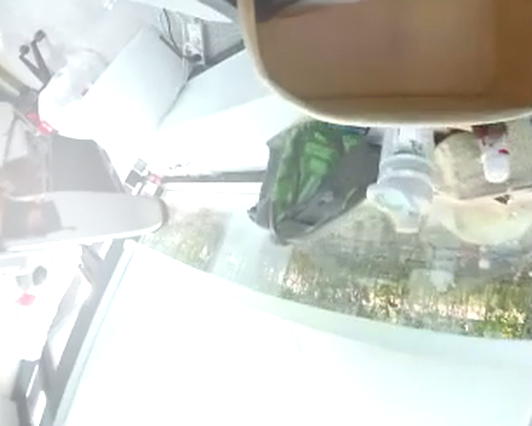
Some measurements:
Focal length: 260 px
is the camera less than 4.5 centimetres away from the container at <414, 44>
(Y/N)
N
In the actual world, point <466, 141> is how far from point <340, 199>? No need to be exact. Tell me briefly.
About 26 centimetres, straight-line.
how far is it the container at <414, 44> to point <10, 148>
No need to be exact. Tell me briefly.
roughly 26 centimetres
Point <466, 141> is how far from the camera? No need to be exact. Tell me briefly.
It's about 41 centimetres away.
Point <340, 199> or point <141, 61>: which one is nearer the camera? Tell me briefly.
point <340, 199>
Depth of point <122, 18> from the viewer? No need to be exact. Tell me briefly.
Approximately 78 centimetres.
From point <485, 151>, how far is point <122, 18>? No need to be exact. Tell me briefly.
124 centimetres or so.
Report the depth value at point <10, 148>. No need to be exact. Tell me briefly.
Approximately 13 centimetres.
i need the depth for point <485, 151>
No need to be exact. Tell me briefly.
29 centimetres or so.
